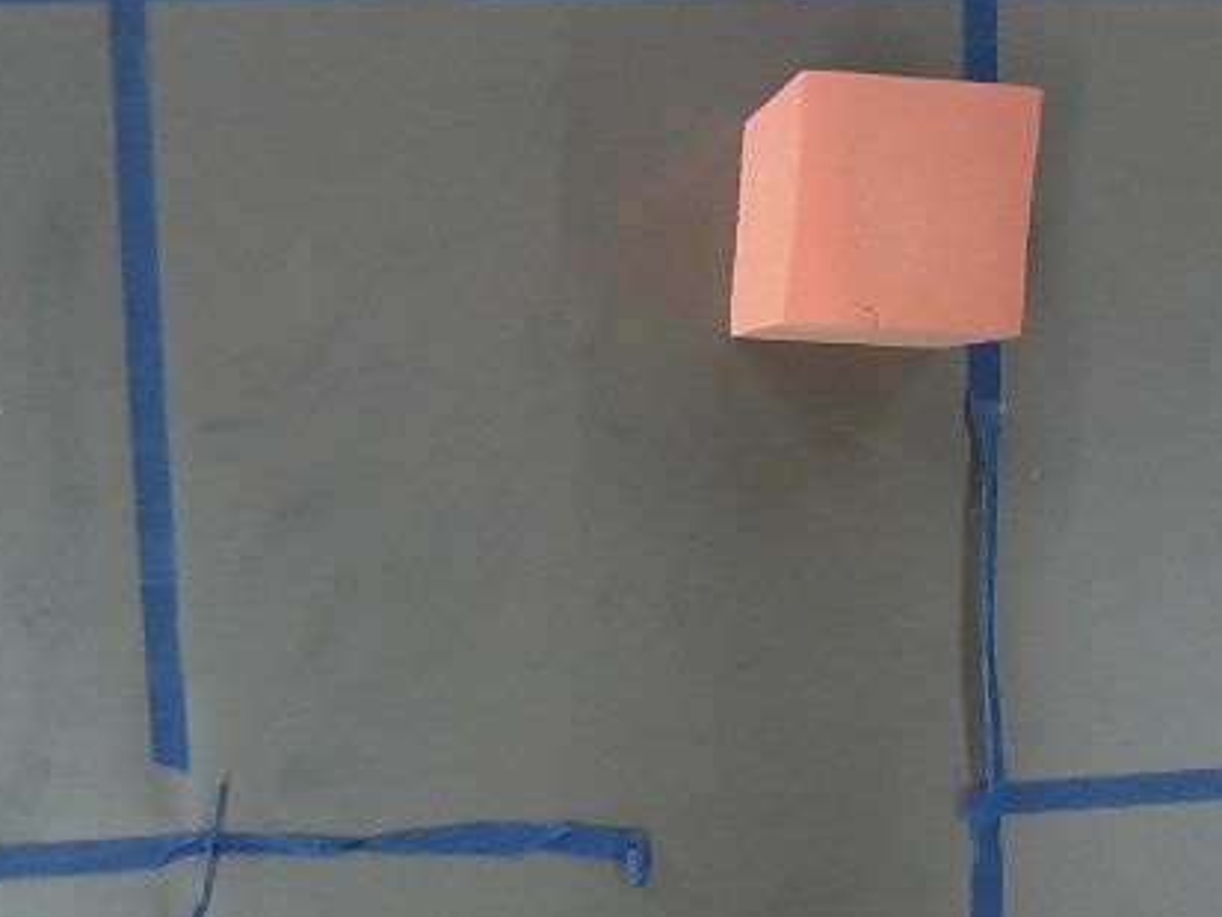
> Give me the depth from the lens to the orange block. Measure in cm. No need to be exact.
The camera is 33cm from the orange block.
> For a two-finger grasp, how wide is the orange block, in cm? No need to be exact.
8cm
